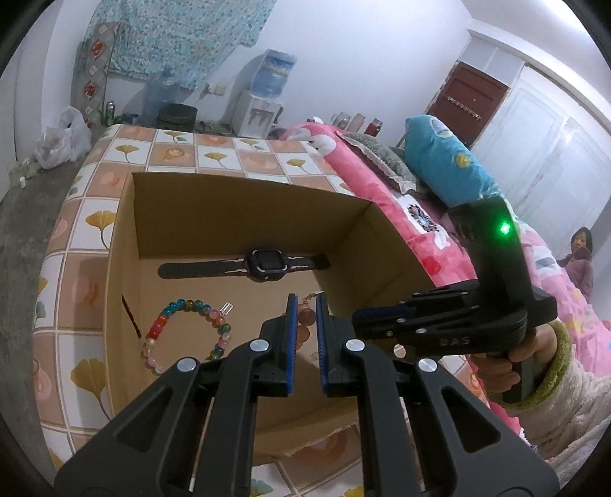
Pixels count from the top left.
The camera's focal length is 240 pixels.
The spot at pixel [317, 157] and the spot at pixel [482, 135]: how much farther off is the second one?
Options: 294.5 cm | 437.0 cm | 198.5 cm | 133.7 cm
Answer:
133.7 cm
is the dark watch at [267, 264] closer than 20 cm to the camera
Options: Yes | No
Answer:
No
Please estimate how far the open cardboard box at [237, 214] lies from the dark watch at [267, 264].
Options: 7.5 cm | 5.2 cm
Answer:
7.5 cm
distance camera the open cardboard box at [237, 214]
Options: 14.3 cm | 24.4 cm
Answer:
24.4 cm
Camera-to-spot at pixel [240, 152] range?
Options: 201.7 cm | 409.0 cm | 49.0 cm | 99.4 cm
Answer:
49.0 cm
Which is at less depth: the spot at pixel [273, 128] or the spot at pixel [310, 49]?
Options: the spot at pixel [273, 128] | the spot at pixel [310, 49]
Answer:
the spot at pixel [310, 49]
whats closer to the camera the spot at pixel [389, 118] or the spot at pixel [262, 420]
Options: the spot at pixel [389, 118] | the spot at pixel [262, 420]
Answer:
the spot at pixel [262, 420]
